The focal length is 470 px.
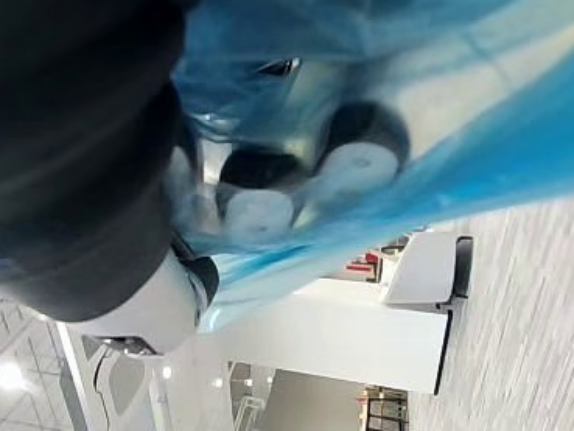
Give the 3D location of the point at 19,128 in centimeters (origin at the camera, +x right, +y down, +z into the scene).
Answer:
(-2.7, -0.9, 4.5)

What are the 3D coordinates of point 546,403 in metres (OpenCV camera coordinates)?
(1.119, 0.824, 2.237)

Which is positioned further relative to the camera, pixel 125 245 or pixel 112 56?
pixel 125 245

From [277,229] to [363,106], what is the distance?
0.096 feet

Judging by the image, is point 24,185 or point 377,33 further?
point 377,33

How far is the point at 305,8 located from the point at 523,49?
0.210 ft

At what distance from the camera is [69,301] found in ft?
0.225

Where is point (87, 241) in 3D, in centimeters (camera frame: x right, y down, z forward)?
(-2.7, 0.4, 6.1)

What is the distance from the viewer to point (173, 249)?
0.291 feet

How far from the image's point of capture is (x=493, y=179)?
13.2 centimetres

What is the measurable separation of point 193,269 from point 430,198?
0.070m

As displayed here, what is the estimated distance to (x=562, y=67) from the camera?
0.315 feet

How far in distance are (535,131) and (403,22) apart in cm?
6.4

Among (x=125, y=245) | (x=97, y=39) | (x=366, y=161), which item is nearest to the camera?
(x=97, y=39)

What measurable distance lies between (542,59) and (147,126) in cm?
9.6

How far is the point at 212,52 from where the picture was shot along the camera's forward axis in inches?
2.94

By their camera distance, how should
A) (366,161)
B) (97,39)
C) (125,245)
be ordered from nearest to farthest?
(97,39), (125,245), (366,161)

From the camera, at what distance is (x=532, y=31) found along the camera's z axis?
0.104 meters

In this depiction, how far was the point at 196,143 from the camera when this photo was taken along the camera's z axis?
91 millimetres

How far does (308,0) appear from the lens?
0.228 ft

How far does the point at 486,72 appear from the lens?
90 mm

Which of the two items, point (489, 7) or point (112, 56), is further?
point (489, 7)

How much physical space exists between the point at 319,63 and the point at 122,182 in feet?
0.144
